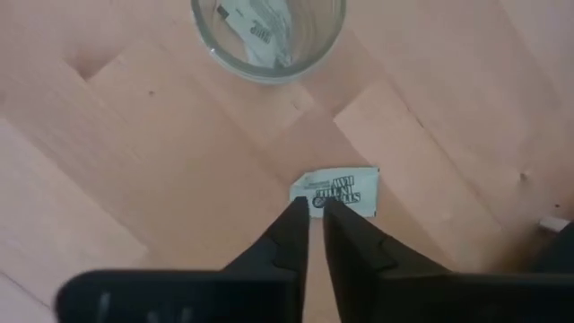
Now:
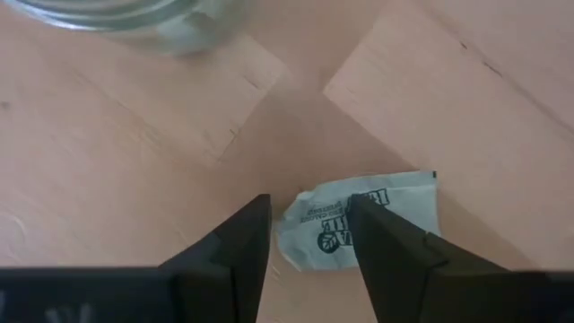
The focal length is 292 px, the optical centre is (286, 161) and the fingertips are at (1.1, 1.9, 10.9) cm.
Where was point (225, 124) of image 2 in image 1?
[276, 127]
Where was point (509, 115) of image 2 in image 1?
[424, 148]
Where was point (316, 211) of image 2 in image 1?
[313, 184]
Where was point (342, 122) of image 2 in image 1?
[338, 136]
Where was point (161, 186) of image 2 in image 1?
[233, 156]
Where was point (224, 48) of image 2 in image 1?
[286, 85]
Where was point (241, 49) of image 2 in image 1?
[294, 87]
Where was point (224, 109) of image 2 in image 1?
[278, 119]
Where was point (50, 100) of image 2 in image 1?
[180, 95]
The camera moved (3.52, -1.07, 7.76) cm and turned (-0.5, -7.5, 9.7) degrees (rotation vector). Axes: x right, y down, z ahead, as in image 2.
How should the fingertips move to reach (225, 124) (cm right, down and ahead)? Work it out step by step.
In image 1: (276, 127)
Lens distortion: small
Corrected for the turn = (276, 127) rotated by (0.5, 7.5, -9.7) degrees = (308, 123)
Shift in x = 308 − 225 = 83 px
Pixels from centre = 308 − 286 = 22 px
Depth = (focal length × move right − pixels from centre × move ahead) / shift = (292 × 3.52 − 22 × 7.76) / 83 = (1027.84 − 170.72) / 83 = 857.12 / 83 = 10.3 cm
Right of the camera = (x − centre x) × depth / focal length = (225 − 286) × 10.3 / 292 = -2.2 cm
Down from the camera = (y − centre y) × depth / focal length = (124 − 161) × 10.3 / 292 = -1.3 cm
Offset = (right, down, depth) − fingertips = (-2.2, -1.3, 10.3) − (1.1, 1.9, 10.9) = (-3.3, -3.2, -0.6) cm
Would closing now pinch that exact spot? no
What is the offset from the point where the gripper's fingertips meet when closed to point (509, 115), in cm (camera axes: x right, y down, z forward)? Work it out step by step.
In image 1: (424, 148)
Lens distortion: small
Corrected for the turn = (424, 148) rotated by (0.5, 7.5, -9.7) degrees = (469, 116)
Shift in x = 469 − 509 = -40 px
Pixels from centre = 469 − 286 = 183 px
Depth = (focal length × move right − pixels from centre × move ahead) / shift = (292 × 3.52 − 183 × 7.76) / (-40) = (1027.84 − 1420.08) / (-40) = -392.24 / (-40) = 9.8 cm
Right of the camera ≈ 7.6 cm
Down from the camera ≈ -1.6 cm
Offset = (right, down, depth) − fingertips = (7.6, -1.6, 9.8) − (1.1, 1.9, 10.9) = (6.5, -3.5, -1.1) cm
Would closing now pinch that exact spot? no
